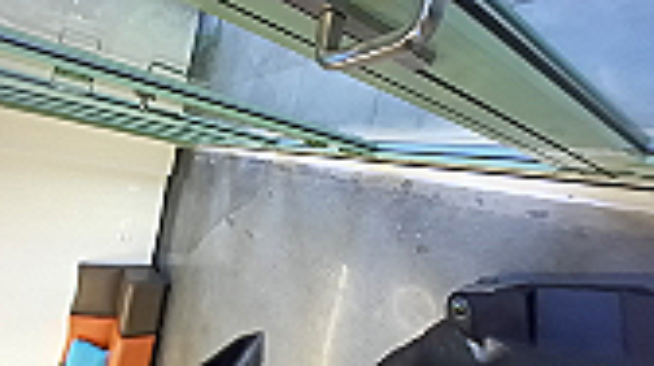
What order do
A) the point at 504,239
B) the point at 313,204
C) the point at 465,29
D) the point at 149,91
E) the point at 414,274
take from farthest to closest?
the point at 313,204 > the point at 414,274 > the point at 504,239 > the point at 149,91 > the point at 465,29

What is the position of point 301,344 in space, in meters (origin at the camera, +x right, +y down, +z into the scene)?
(-0.135, 0.907, 1.977)

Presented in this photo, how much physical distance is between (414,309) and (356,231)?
495 millimetres

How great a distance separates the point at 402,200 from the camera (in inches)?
62.67

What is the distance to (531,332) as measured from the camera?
890mm

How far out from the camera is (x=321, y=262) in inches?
77.82

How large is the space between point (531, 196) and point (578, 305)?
0.414 m

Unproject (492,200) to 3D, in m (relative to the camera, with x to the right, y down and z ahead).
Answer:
(0.598, 0.061, 1.264)

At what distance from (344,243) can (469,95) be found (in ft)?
4.582

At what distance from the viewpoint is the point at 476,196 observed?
4.304 ft

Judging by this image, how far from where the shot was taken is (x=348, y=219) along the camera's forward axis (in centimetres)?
185.6

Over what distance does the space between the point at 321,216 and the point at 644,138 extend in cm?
152.9

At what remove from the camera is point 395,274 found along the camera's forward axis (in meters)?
1.547

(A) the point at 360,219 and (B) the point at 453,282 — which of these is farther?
(A) the point at 360,219

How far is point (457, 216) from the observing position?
1.362 m

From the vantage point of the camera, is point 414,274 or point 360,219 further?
point 360,219

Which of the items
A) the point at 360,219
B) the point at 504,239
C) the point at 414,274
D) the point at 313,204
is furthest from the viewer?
the point at 313,204

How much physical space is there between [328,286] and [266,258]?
2.348 feet

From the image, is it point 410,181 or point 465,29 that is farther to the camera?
point 410,181

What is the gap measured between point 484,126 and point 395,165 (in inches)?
39.15

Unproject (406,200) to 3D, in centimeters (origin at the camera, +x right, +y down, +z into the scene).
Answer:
(36.1, 7.6, 157.1)

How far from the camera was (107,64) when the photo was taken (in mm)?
853

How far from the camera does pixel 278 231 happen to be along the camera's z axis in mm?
2395
